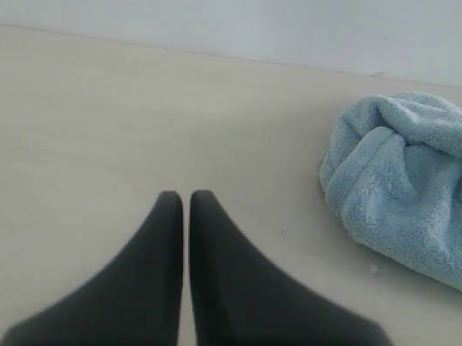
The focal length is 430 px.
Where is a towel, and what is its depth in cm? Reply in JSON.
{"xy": [403, 183], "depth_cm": 34.4}
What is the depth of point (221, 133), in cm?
49.9
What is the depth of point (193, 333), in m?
0.28
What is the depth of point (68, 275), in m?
0.31
